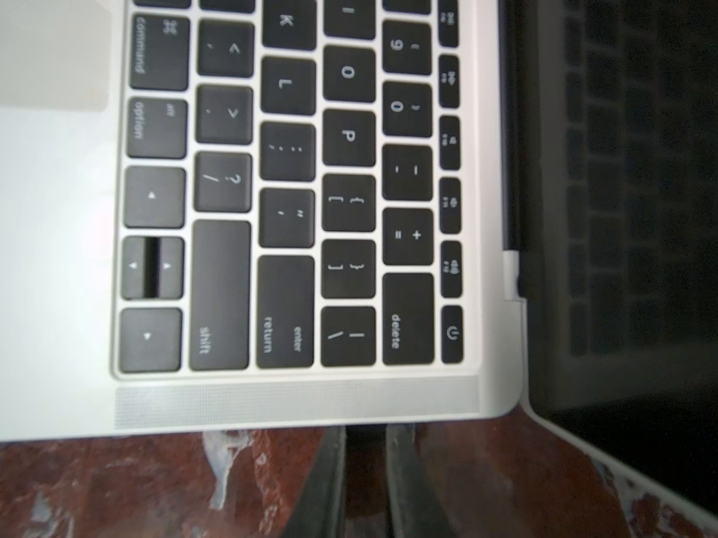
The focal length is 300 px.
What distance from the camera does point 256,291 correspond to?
0.089m

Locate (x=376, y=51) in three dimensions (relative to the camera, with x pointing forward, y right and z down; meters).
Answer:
(0.094, 0.006, -0.064)

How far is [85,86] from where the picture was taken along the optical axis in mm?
86

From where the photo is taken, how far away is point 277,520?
9.5cm

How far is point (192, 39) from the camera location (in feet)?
0.292

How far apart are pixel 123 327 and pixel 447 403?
96 mm

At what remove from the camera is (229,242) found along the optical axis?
88mm

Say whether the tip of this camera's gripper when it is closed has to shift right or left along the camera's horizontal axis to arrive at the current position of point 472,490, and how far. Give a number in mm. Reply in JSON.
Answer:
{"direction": "right", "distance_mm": 36}

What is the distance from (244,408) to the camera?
8.8cm

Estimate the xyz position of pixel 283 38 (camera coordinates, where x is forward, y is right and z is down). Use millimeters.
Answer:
(91, -23, -65)

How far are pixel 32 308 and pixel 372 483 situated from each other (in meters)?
0.099

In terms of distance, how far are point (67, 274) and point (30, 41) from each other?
62 mm

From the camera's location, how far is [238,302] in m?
0.088

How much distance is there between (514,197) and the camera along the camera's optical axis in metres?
0.095

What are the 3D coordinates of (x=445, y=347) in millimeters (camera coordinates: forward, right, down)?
(93, 27, 22)

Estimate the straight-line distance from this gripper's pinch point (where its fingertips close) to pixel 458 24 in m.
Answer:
0.127

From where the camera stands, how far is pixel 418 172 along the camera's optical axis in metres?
0.094

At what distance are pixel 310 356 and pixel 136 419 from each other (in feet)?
0.163

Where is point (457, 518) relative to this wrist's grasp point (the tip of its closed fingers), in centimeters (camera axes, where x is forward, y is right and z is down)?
(0.5, 3.0, 2.8)

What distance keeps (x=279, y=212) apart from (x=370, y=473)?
0.069 meters

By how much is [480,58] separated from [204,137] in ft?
0.294

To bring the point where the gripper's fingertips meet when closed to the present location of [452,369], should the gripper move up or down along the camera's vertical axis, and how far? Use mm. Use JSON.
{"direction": "up", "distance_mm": 20}
